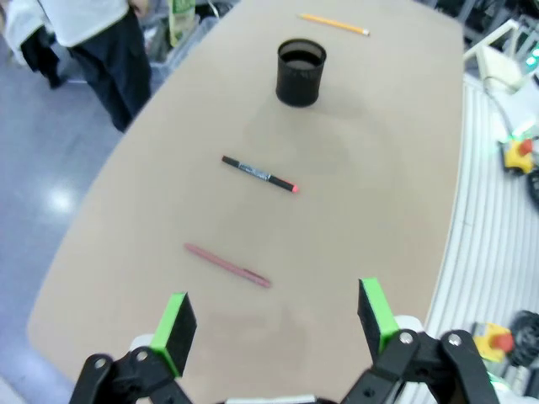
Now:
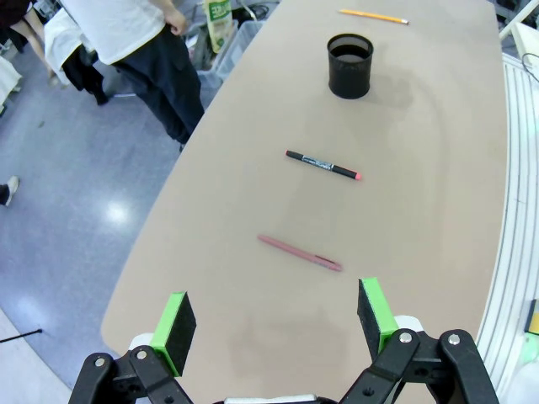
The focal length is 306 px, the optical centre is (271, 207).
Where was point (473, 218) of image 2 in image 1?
[415, 240]
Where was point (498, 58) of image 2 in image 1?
[458, 77]
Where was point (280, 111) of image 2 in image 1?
[221, 113]
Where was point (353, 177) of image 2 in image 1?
[290, 189]
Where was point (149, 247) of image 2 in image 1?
[76, 248]
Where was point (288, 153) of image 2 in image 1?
[224, 159]
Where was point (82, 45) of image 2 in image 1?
[43, 26]
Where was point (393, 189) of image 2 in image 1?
[332, 205]
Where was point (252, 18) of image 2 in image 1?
[214, 15]
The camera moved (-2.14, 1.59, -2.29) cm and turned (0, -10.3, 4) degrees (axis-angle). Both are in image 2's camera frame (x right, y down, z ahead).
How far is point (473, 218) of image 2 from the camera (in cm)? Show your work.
Same point in image 1: (415, 240)
Lens distortion: too large to triangulate
Depth by eye ≈ 43.0 cm
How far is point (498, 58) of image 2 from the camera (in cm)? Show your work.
Same point in image 1: (458, 77)
Lens distortion: too large to triangulate
Depth by eye ≈ 52.6 cm
